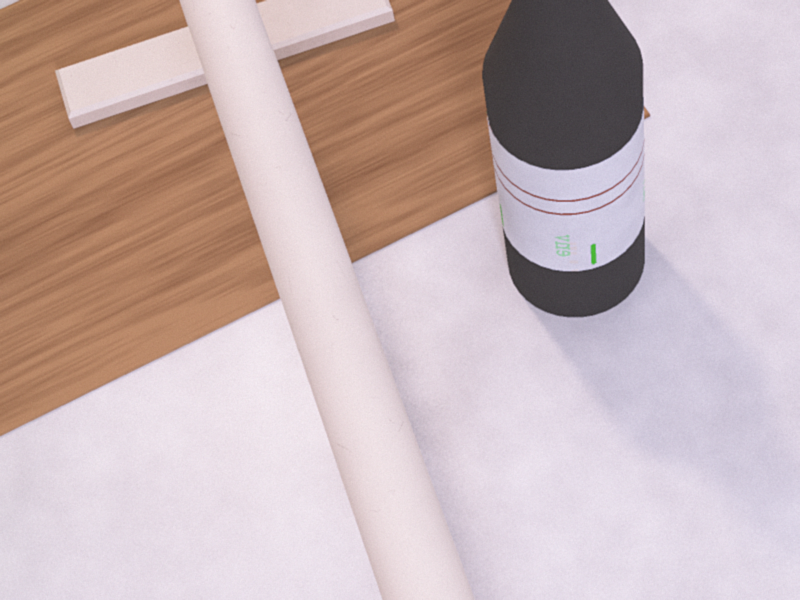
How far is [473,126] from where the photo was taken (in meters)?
0.844

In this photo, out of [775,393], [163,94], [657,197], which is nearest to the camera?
[775,393]

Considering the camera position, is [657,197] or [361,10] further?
[361,10]

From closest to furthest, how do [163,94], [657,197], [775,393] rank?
1. [775,393]
2. [657,197]
3. [163,94]

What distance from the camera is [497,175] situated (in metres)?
0.732

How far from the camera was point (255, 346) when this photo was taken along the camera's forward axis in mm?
804

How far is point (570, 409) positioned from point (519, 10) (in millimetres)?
196

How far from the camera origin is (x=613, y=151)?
2.266 feet

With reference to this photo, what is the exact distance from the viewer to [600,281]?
0.768 metres

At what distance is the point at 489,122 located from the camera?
0.704 meters

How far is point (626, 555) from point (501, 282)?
137 millimetres

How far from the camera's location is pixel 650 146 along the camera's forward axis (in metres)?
0.830

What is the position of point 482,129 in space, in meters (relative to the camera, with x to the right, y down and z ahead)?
(0.038, -0.078, 0.843)

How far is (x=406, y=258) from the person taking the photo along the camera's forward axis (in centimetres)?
81.6

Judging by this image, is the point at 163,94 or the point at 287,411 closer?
the point at 287,411

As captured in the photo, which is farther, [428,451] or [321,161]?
[321,161]

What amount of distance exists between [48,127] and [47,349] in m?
0.120

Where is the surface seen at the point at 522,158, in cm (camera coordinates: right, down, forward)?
(4.6, -5.3, 69.5)

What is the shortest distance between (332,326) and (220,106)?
3.49 inches

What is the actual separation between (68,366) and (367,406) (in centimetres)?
34.3

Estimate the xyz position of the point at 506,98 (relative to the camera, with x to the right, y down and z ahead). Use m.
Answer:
(0.039, -0.074, 0.673)

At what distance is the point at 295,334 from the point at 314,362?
1.4 centimetres

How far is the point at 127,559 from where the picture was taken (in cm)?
76.1
